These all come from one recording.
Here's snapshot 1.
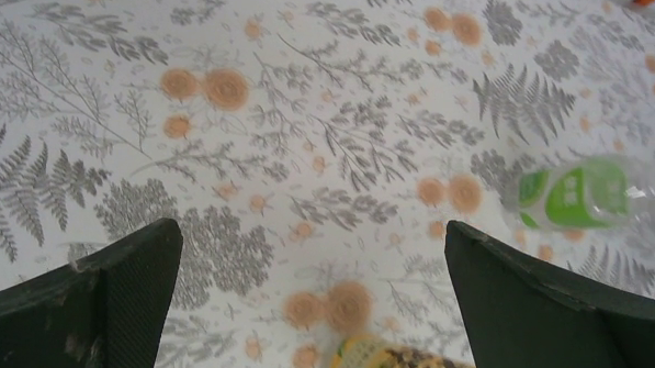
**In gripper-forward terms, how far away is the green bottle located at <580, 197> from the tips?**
14.3cm

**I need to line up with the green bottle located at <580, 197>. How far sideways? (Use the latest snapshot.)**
right 23.4cm

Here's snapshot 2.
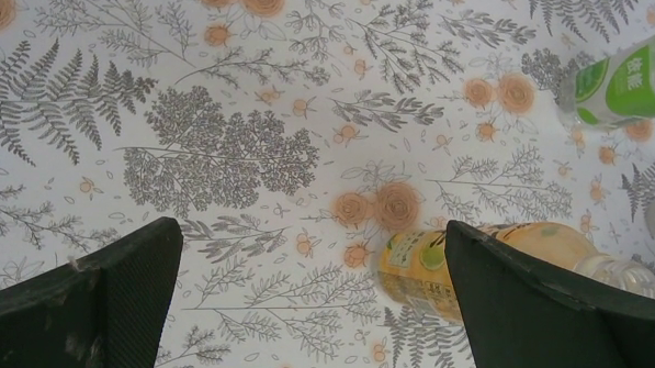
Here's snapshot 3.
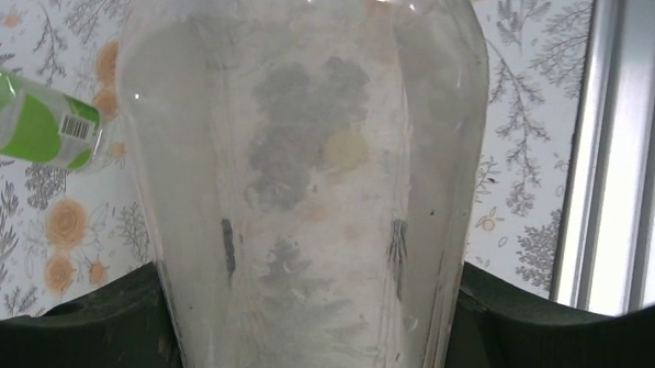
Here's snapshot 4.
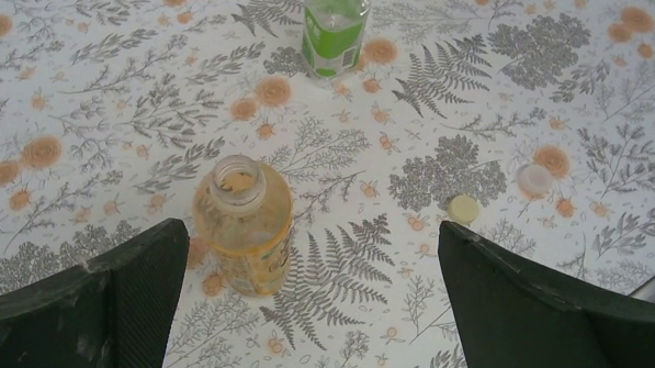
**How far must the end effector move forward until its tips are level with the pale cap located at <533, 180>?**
20.8cm

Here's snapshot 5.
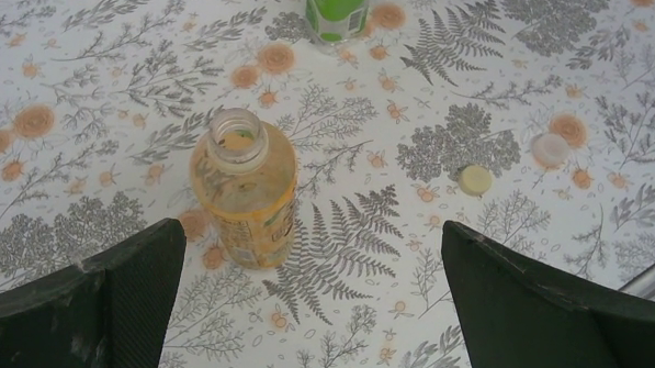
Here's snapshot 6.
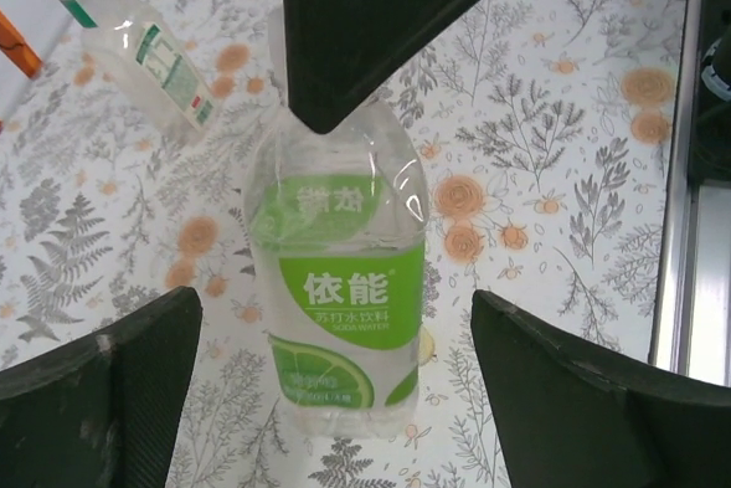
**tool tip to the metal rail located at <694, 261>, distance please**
31.7cm

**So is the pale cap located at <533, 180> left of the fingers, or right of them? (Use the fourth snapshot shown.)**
right

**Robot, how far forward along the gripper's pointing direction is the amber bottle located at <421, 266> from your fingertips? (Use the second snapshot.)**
5.3cm

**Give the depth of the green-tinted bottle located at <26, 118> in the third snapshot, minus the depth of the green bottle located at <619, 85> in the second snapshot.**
-8.3cm

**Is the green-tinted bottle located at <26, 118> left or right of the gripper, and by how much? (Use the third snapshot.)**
left 18.7cm

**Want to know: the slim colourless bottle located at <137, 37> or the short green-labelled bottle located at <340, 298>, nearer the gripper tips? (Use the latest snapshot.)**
the short green-labelled bottle

